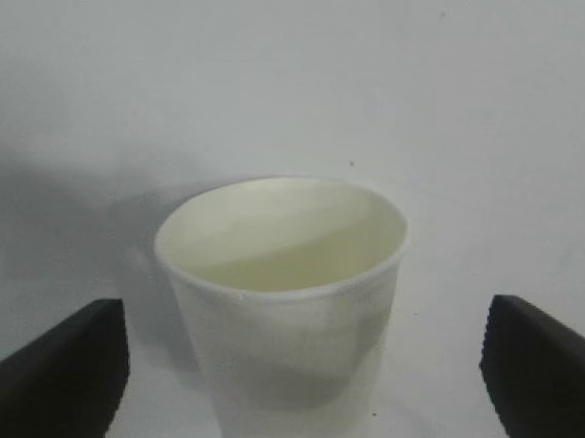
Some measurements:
1. Report the point-to-point distance between pixel (392, 25) and pixel (390, 28). [millimetres] Answer in JSON.
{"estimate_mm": 1}
2. Depth estimate for pixel (421, 392), please. [millimetres] Answer in JSON.
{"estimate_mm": 216}
3. How far does pixel (56, 147) sit from pixel (421, 392) (millimetres)? Answer in JSON.
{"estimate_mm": 169}
